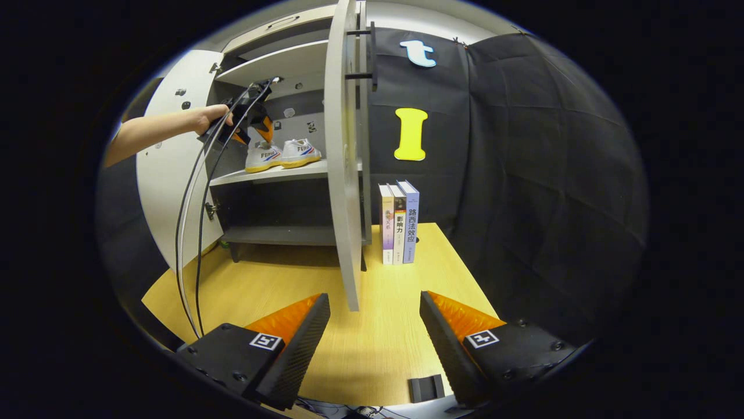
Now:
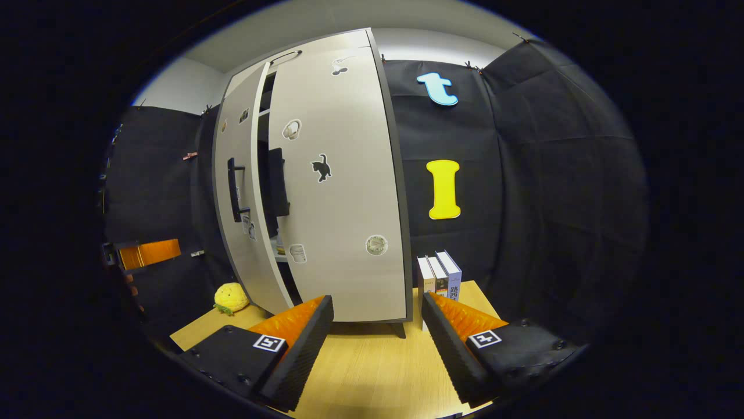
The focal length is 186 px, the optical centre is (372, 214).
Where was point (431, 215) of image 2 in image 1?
[396, 155]
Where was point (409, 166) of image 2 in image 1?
[378, 110]
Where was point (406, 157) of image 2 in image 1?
[377, 102]
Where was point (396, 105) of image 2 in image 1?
[375, 61]
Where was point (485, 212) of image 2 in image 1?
[449, 160]
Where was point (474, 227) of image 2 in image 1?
[437, 172]
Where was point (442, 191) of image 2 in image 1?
[409, 135]
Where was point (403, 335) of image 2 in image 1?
[364, 268]
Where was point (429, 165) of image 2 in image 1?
[398, 111]
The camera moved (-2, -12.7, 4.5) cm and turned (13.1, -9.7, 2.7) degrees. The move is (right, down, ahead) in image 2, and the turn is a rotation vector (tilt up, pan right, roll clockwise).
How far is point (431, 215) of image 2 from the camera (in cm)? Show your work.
Match in image 1: (396, 155)
Lens distortion: too large to triangulate
Estimated depth ≈ 78.7 cm
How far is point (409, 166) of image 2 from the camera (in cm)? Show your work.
Match in image 1: (378, 110)
Lens distortion: too large to triangulate
Estimated depth ≈ 76.0 cm
